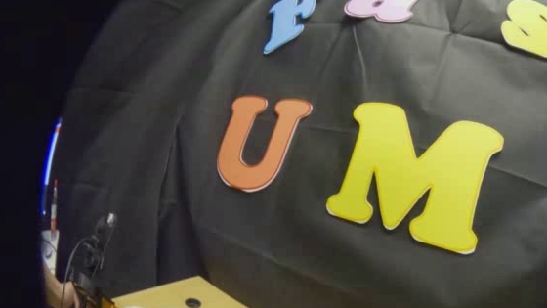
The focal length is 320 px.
How far off is the spot at 457,96 from whoever took this picture? Round it. Spell it out.

Sixty-seven centimetres

Give me the direct distance from the spot at 420,207 to the spot at 415,190. Round it. Spell it out.

Five centimetres

Can you tell how far the spot at 420,207 is from the camera? Round it. Spell it out.

Sixty-two centimetres

So how much further back is the spot at 438,43 than the spot at 415,190, then? Round it. Spell it out.

Eleven centimetres

